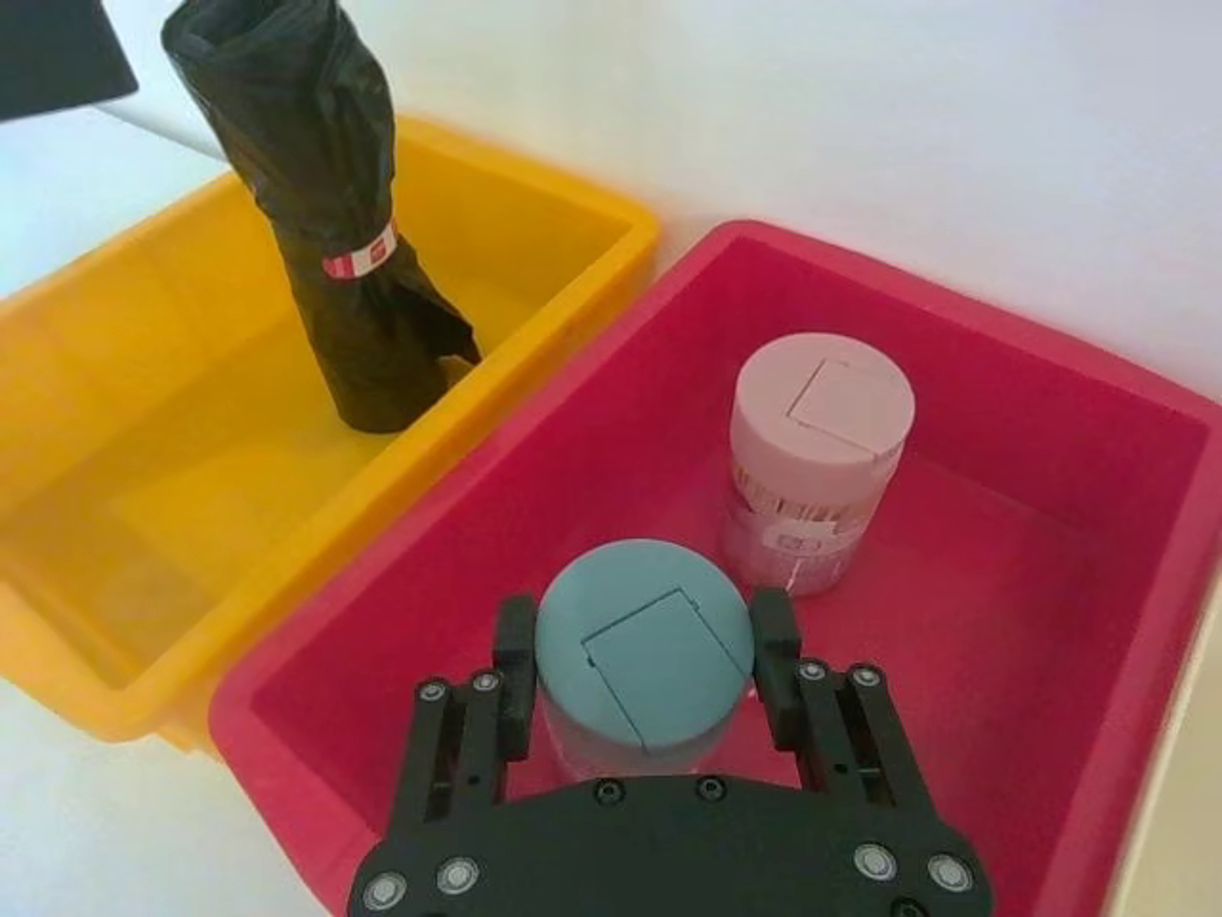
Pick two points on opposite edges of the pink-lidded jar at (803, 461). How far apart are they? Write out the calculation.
Physical size ≈ 4.5 cm
Edge pixels: (730, 449), (892, 476)
Apparent size = √((892 - 730)² + (476 - 449)²) = 164 px
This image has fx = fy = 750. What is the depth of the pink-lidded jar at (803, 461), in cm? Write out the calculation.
Depth = focal length · physical size / apparent size = 750 · 4.5 / 164 = 20.6 cm
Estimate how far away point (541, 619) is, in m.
0.170
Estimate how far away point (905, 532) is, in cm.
27.1
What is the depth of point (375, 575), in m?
0.193
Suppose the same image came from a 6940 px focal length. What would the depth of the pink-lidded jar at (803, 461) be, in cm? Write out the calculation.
Depth = focal length · physical size / apparent size = 6940 · 4.5 / 164 = 190.4 cm
